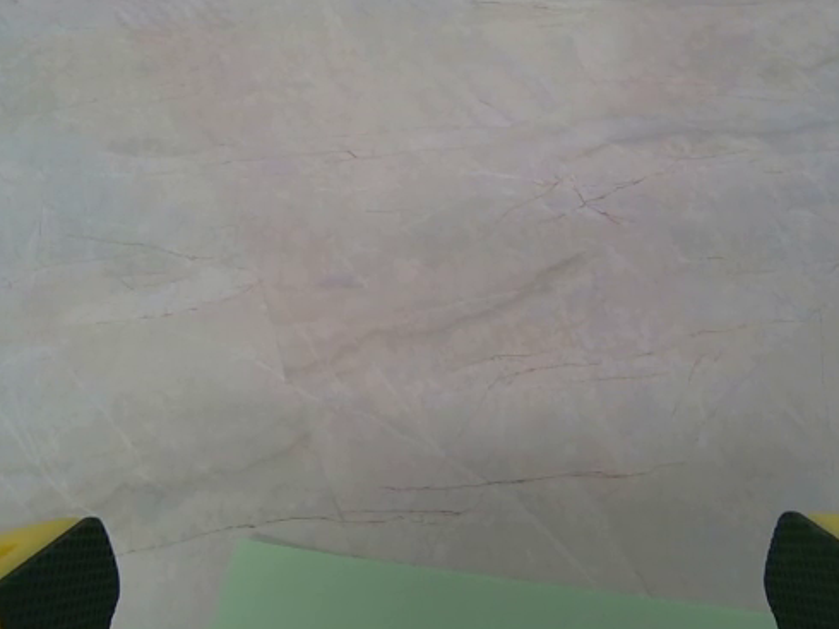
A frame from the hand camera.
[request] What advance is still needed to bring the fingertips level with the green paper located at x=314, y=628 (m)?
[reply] ~0.03 m
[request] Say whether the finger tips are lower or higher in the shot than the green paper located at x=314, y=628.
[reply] higher
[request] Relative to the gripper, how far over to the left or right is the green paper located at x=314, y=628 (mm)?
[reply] 28 mm left
